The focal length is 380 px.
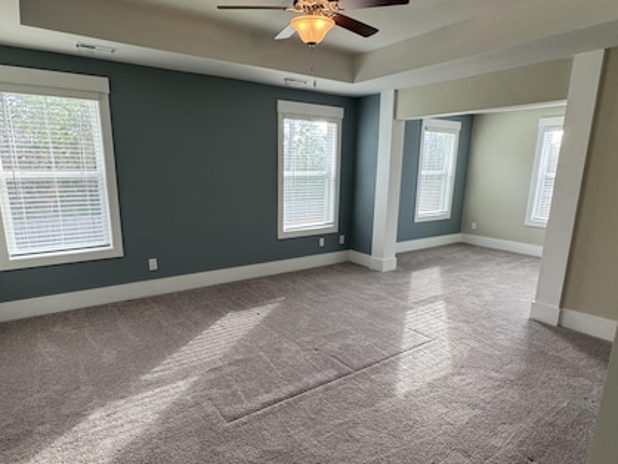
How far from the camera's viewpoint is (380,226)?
5263mm

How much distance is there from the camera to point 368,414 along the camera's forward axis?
2198 millimetres

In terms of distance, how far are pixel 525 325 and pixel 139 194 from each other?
13.0ft

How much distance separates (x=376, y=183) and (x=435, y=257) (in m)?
1.76

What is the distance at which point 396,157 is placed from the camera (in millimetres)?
5128

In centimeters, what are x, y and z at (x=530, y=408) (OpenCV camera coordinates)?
(134, 109, 231)

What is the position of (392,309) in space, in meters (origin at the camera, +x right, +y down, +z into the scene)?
(0.85, 0.81, 3.89)

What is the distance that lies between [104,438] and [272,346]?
137 centimetres

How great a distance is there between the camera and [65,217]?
11.6ft

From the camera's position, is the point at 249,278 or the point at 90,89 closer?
the point at 90,89

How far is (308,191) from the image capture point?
17.2 feet

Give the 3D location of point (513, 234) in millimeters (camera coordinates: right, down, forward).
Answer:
(3459, 73, 6613)

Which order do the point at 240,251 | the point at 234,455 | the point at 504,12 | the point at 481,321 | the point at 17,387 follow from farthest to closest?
the point at 240,251, the point at 481,321, the point at 504,12, the point at 17,387, the point at 234,455

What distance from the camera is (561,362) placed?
2.88m

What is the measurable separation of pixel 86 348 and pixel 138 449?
1.38 meters

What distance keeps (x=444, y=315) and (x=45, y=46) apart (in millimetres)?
4299

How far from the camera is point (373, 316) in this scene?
367 cm

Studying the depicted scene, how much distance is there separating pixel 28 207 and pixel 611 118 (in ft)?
16.5

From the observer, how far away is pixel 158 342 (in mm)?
3016

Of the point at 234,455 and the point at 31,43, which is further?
the point at 31,43

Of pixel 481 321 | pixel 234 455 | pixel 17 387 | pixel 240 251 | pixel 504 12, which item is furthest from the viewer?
pixel 240 251

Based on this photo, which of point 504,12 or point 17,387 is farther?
point 504,12

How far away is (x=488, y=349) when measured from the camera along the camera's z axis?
3069 millimetres
